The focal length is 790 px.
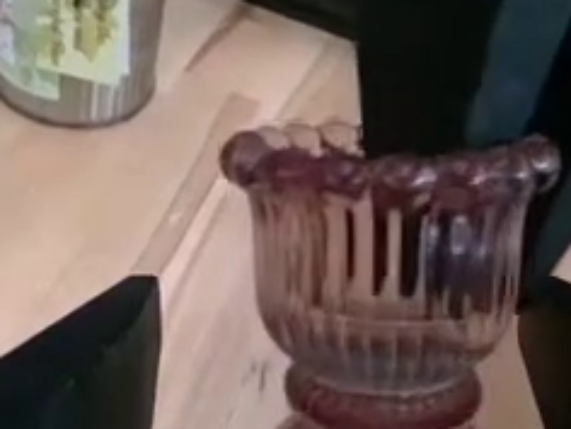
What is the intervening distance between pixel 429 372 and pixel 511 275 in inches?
0.57

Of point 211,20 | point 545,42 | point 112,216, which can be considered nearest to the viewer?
point 545,42

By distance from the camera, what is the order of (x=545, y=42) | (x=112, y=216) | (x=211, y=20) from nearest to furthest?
(x=545, y=42)
(x=112, y=216)
(x=211, y=20)

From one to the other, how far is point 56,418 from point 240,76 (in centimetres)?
34.4

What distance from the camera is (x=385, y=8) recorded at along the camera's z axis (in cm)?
9.2

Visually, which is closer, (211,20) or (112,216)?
(112,216)

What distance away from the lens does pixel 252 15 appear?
441 mm

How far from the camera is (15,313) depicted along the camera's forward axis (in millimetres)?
278

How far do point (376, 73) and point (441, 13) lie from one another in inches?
0.49

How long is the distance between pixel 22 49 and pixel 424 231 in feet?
0.91

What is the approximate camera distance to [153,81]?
0.37 m

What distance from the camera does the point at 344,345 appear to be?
0.09 metres

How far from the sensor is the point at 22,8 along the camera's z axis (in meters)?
0.30

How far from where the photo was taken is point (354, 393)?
8.8 cm

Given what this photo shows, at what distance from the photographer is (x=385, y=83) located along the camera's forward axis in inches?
3.67

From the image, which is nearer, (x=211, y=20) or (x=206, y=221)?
(x=206, y=221)

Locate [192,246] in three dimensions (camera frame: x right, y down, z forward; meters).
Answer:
(-0.037, 0.012, 0.317)

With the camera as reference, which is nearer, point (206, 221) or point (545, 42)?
point (545, 42)

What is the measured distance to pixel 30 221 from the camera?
0.31 meters

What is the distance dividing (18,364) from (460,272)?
0.150ft

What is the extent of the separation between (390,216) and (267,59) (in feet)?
1.14

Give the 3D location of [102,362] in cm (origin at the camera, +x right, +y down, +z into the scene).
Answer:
(-1.8, 1.5, 8.0)

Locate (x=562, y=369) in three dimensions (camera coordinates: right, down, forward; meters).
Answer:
(0.033, 0.018, 0.095)
